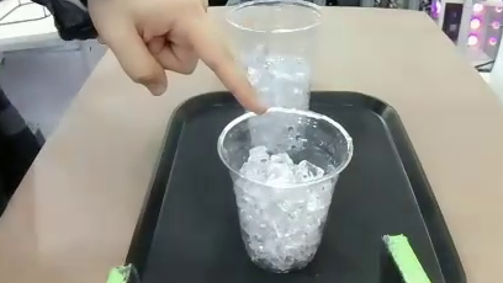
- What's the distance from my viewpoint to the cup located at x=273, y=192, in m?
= 0.281
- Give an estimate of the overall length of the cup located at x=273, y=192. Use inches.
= 4.7
